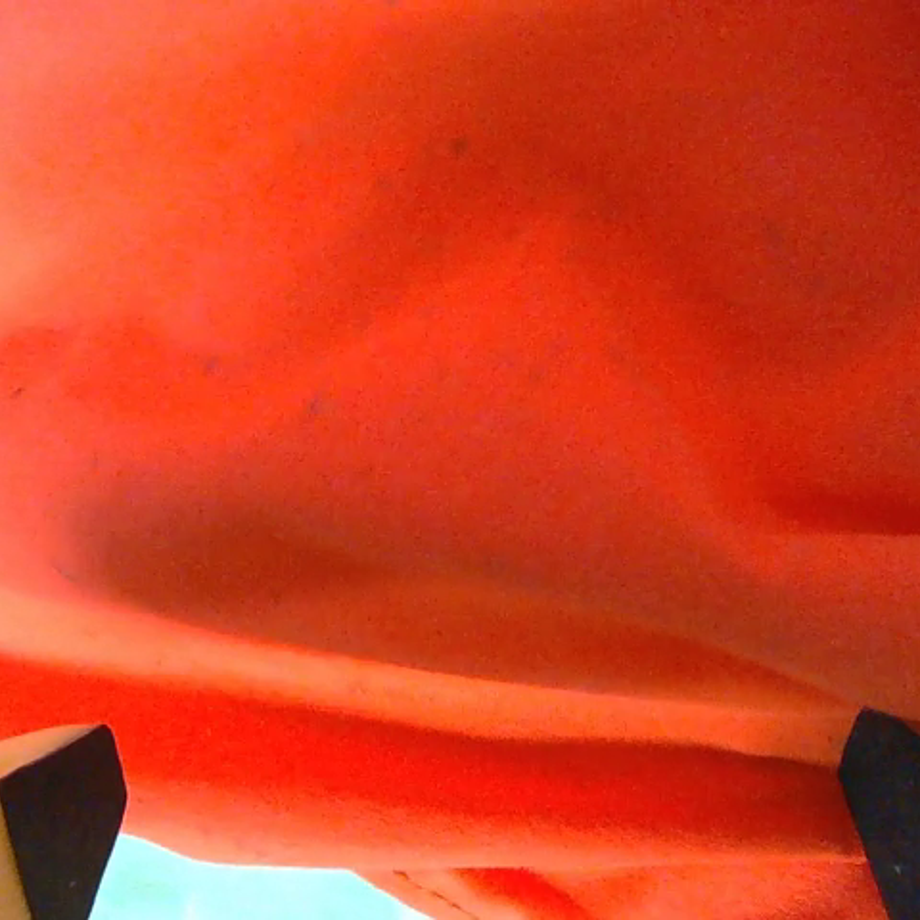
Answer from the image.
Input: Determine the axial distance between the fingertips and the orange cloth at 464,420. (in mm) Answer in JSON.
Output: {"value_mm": 19}
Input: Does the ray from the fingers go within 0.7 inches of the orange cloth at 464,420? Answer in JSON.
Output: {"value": false}
